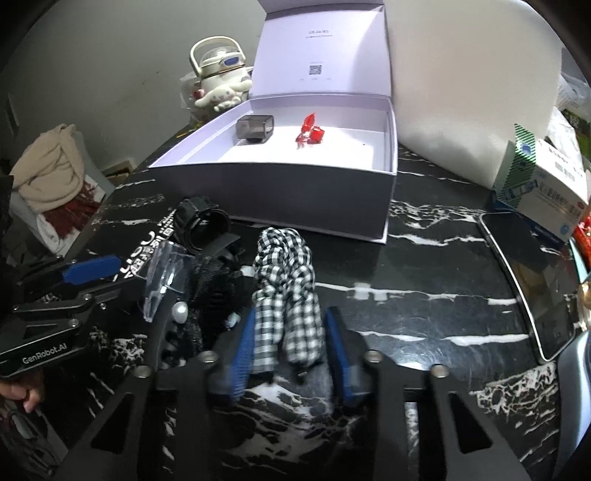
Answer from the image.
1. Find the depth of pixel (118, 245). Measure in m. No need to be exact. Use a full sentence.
The picture puts pixel (118, 245) at a depth of 0.21 m.
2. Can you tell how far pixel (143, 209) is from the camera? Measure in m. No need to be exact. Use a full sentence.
From the viewpoint of this photo, pixel (143, 209) is 0.25 m away.
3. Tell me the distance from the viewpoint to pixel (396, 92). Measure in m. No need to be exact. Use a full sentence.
In camera coordinates, pixel (396, 92) has a depth of 0.23 m.
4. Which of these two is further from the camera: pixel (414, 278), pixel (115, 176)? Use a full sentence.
Out of pixel (414, 278) and pixel (115, 176), the one further from the camera is pixel (115, 176).
